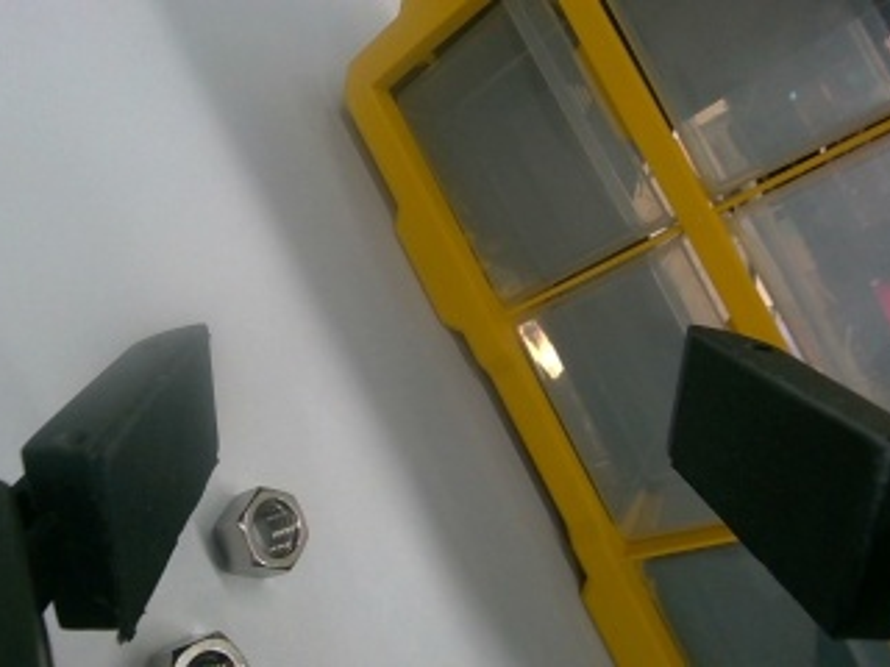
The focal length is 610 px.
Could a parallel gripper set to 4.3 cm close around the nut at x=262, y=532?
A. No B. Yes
B. Yes
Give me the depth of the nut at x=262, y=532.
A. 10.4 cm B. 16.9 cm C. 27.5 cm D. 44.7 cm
B. 16.9 cm
